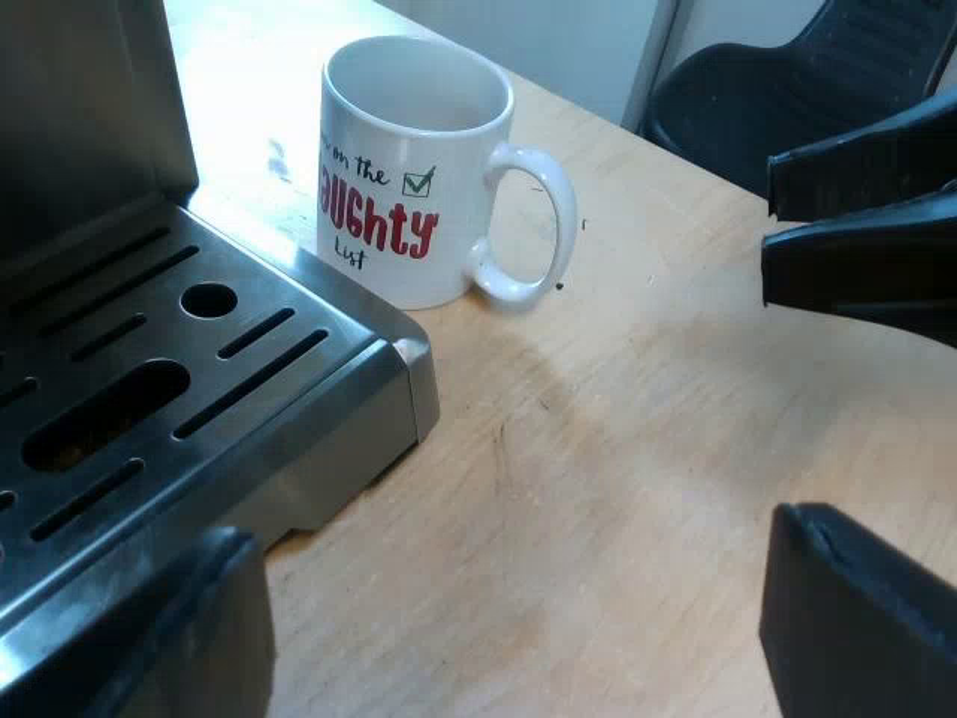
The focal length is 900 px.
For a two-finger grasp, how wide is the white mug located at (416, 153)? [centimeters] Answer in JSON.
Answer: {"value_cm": 10.4}
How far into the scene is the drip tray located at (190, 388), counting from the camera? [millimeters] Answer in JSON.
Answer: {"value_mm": 290}
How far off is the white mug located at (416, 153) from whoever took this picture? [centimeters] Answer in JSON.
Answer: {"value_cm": 35.7}
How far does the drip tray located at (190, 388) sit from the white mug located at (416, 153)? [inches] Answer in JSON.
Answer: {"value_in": 5.2}
